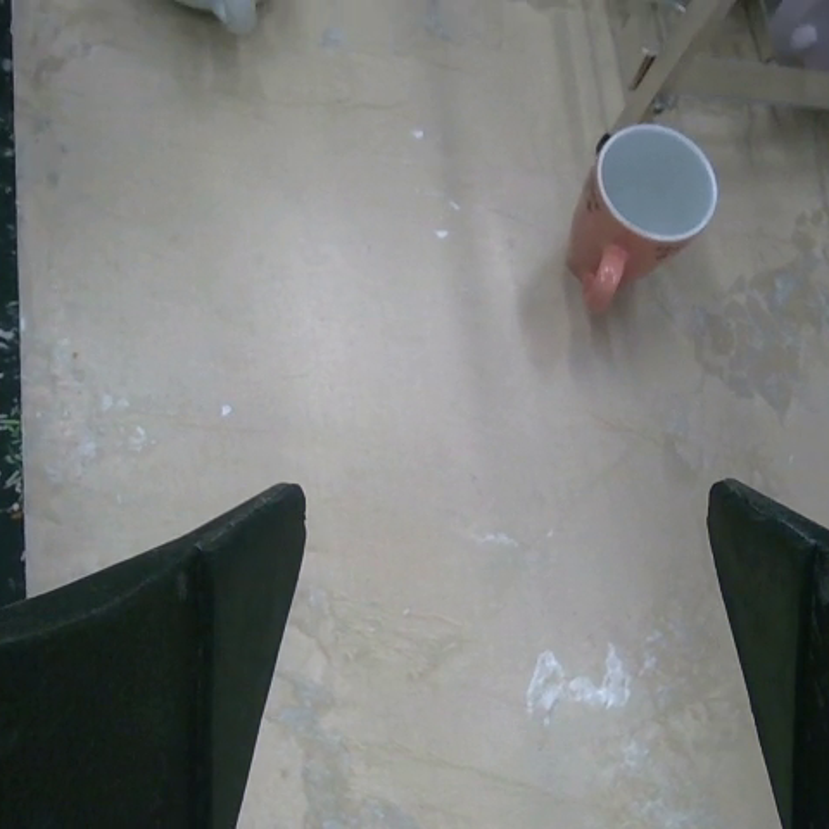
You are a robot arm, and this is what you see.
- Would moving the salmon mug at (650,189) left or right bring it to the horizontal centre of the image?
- Left.
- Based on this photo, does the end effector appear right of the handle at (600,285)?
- No.
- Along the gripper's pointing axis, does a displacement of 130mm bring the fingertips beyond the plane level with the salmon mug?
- No.
